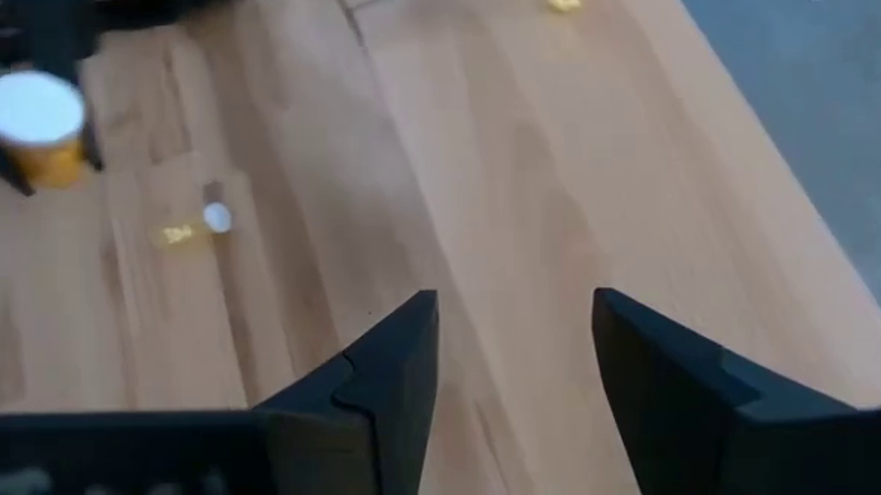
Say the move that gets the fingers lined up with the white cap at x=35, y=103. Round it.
19 cm to the left, 3 cm up
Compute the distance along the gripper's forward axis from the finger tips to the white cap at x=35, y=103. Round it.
10 cm
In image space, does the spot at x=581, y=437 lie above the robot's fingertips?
no
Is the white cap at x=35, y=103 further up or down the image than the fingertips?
up
